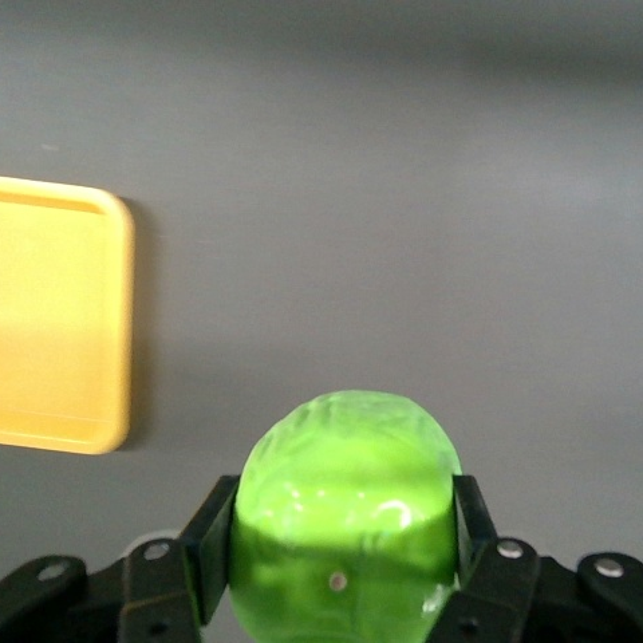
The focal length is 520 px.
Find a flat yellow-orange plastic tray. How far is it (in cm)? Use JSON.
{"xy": [106, 322], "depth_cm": 49.9}
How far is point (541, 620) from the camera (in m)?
0.10
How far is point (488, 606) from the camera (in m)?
0.09
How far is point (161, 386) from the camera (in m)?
0.53
